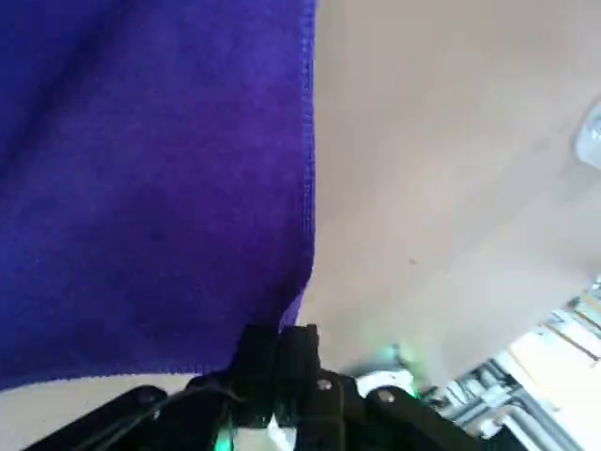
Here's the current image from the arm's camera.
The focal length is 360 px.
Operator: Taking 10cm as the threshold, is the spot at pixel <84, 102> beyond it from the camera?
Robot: yes
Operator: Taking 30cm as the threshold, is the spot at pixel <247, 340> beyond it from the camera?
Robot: no
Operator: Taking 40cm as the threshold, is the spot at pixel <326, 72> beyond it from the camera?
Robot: no
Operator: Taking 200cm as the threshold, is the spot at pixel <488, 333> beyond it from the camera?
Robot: no
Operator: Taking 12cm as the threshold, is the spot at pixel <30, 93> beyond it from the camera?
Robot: yes
